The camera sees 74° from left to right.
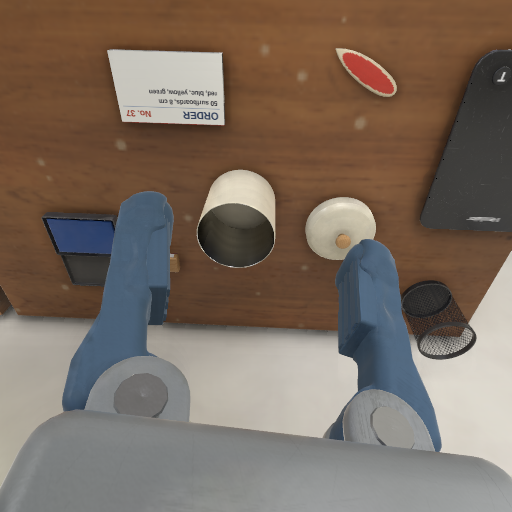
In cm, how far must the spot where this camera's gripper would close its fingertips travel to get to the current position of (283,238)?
40.7

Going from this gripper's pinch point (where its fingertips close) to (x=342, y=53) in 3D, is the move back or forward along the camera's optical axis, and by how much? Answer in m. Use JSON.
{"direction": "forward", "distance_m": 0.248}

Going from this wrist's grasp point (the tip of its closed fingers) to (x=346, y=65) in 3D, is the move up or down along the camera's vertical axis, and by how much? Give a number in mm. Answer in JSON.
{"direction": "up", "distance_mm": 207}

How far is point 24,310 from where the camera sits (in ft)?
2.157

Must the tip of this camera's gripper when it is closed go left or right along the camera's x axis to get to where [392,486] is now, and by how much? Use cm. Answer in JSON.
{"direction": "right", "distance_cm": 1.7}

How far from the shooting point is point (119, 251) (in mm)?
92

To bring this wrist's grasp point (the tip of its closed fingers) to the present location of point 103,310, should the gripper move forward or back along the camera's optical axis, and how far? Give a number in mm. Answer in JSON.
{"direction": "back", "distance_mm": 47}

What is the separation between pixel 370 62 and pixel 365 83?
0.069 ft

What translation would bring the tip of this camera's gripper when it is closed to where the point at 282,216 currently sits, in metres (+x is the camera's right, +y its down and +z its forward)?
(0.038, -0.054, 0.380)

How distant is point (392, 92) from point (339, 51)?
7.8 cm

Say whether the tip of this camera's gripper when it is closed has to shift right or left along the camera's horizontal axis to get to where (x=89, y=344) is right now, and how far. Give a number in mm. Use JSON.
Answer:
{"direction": "left", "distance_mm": 35}

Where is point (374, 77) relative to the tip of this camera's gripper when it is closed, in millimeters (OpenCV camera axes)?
(132, -196, 260)

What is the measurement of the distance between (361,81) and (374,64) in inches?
0.80

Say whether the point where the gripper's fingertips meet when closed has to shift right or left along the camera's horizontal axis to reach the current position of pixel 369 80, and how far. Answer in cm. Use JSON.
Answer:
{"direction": "right", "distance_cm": 12.7}

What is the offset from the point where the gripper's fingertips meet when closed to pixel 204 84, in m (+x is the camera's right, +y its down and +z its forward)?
(-0.061, -0.193, 0.268)

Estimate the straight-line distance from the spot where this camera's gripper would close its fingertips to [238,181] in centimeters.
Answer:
32.1

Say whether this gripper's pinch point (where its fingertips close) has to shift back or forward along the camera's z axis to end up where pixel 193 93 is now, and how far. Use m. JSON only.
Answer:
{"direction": "forward", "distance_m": 0.275}

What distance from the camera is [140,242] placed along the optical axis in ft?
0.310

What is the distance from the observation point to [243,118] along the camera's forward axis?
42.1cm

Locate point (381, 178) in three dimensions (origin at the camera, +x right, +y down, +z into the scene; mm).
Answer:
(170, -105, 460)
